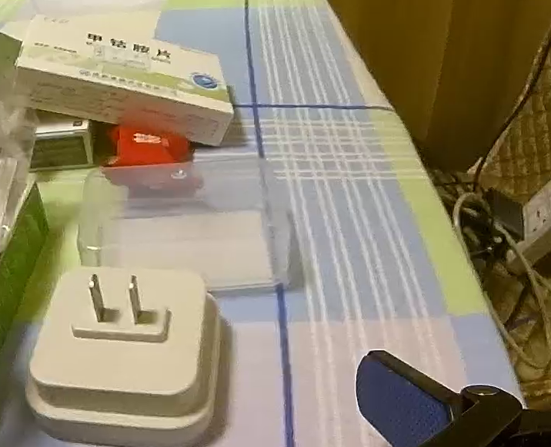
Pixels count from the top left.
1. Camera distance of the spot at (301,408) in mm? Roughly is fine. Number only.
200
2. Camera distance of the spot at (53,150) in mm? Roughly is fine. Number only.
295
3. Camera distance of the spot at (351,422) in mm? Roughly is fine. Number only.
197
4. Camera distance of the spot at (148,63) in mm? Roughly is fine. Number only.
317
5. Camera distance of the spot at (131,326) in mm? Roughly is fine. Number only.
183
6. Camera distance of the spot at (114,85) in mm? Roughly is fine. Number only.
286
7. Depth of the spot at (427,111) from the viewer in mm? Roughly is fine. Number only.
935
